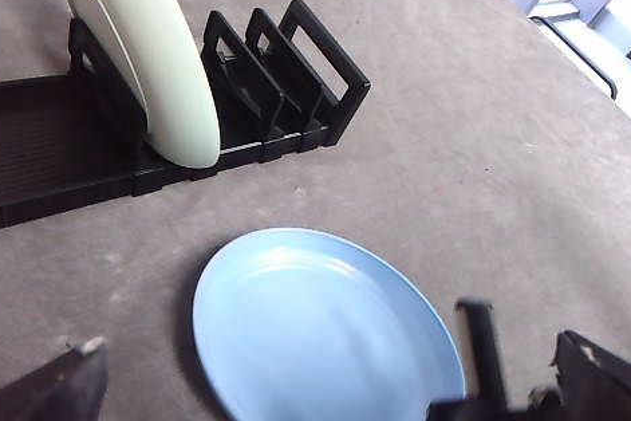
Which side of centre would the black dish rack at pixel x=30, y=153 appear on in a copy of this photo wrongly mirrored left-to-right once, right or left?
right
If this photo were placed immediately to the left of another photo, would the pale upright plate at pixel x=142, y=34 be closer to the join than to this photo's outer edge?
no
